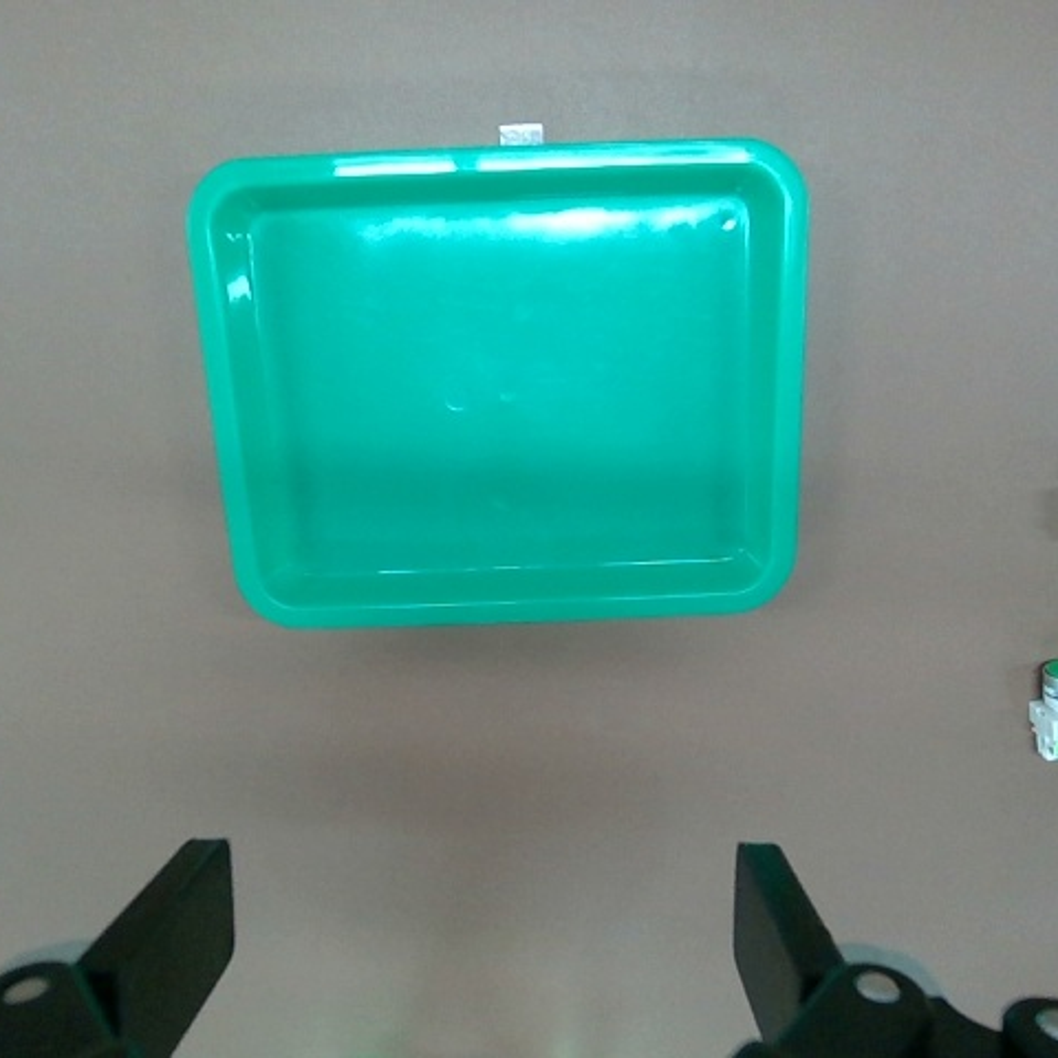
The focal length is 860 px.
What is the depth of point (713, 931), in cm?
61.1
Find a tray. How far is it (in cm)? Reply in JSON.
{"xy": [505, 369], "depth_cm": 50.1}
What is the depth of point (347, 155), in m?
0.445
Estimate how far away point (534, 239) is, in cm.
48.1
